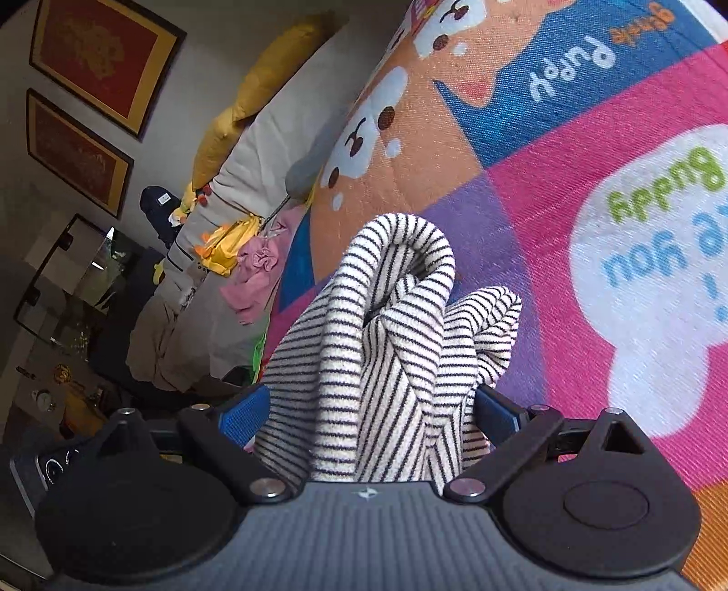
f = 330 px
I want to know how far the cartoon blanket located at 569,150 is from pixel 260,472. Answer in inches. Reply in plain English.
They're about 8.0in apart.
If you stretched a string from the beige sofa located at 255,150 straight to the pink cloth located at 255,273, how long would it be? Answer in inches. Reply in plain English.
Roughly 22.1in.
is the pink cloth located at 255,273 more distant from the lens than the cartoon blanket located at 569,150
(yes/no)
yes
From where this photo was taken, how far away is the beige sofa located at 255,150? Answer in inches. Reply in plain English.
41.8in, roughly.
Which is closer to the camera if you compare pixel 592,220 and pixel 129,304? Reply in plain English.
I'd say pixel 592,220.
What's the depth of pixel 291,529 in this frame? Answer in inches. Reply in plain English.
Pixel 291,529 sits about 1.8in away.
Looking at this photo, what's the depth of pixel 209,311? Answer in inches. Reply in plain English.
Approximately 47.2in.
